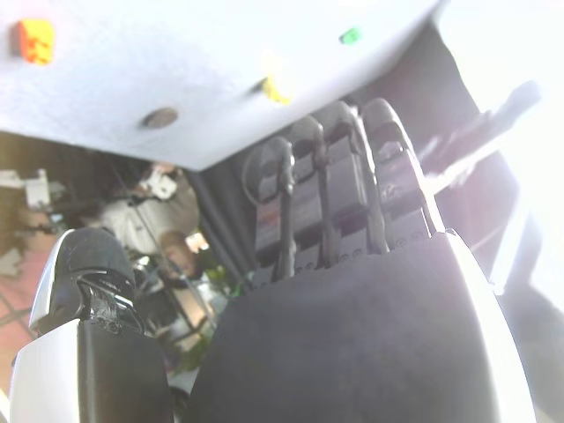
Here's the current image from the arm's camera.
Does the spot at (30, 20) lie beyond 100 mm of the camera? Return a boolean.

true

